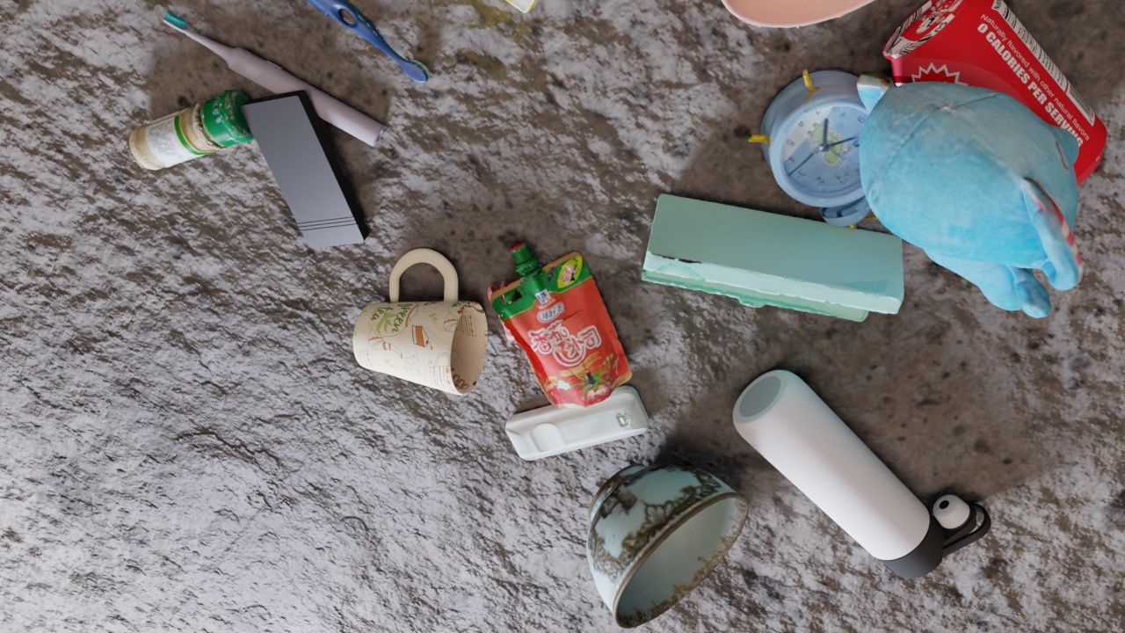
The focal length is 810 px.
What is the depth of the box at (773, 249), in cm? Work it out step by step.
Opposite edges: (647, 241), (903, 287)
Actual size across the line of sight ~ 20.2 cm
Size in pixels = sqrt((903 - 647)**2 + (287 - 241)**2) = 260 px
Distance = focal length * actual size / size in pixels = 810 * 20.2 / 260 = 62.9 cm
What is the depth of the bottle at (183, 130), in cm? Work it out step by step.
Opposite edges: (129, 150), (242, 114)
Actual size across the line of sight ~ 9.7 cm
Size in pixels = sqrt((242 - 129)**2 + (150 - 114)**2) = 119 px
Distance = focal length * actual size / size in pixels = 810 * 9.7 / 119 = 66.0 cm
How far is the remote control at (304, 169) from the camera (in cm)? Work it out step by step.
Opposite edges: (271, 96), (340, 245)
Actual size across the line of sight ~ 13.6 cm
Size in pixels = sqrt((340 - 271)**2 + (245 - 96)**2) = 164 px
Distance = focal length * actual size / size in pixels = 810 * 13.6 / 164 = 67.2 cm
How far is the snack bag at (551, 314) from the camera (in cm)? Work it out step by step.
Opposite edges: (515, 242), (598, 403)
Actual size across the line of sight ~ 15.4 cm
Size in pixels = sqrt((598 - 515)**2 + (403 - 242)**2) = 181 px
Distance = focal length * actual size / size in pixels = 810 * 15.4 / 181 = 68.9 cm
